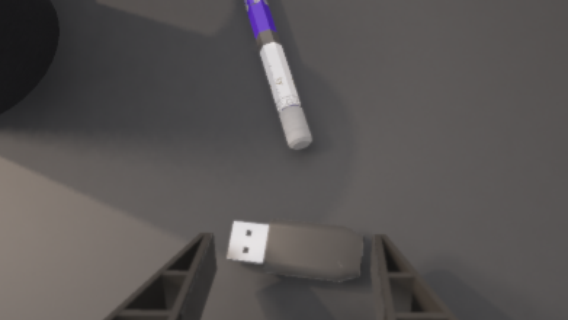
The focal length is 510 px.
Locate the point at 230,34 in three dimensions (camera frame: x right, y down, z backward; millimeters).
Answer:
(-20, -48, -197)

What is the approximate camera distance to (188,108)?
18.9 cm

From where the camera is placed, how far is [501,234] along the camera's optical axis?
0.513 feet

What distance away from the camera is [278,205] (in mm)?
171

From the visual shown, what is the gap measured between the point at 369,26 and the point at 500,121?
0.192ft

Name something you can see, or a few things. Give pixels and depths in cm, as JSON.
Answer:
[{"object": "pencil", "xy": [262, 24], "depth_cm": 18.7}, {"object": "plug", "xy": [298, 249], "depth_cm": 15.6}]

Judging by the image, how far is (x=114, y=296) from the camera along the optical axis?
0.17 m

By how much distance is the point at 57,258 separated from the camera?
0.18 metres

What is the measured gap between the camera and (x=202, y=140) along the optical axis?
18.4 centimetres

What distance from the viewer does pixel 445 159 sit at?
0.17 metres

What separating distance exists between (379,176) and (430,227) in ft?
0.08

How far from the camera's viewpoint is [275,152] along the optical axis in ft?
0.58

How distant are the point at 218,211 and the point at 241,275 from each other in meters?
0.02

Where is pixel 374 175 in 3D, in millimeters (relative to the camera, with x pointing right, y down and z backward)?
(30, 5, -169)
